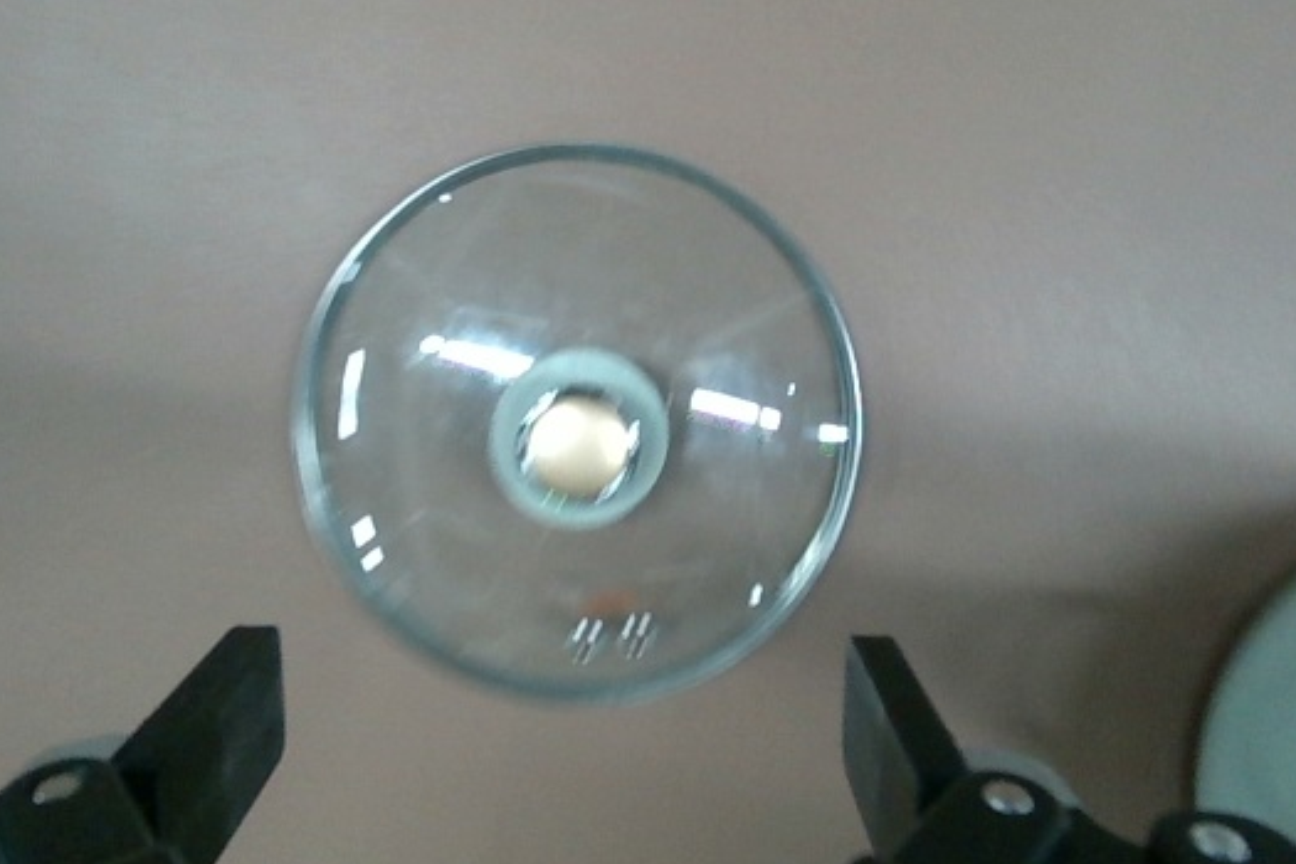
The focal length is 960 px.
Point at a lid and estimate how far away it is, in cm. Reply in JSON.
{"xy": [408, 465], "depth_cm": 40.4}
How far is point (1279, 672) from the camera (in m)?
0.379
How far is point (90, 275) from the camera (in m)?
0.398
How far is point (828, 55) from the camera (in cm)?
40.5
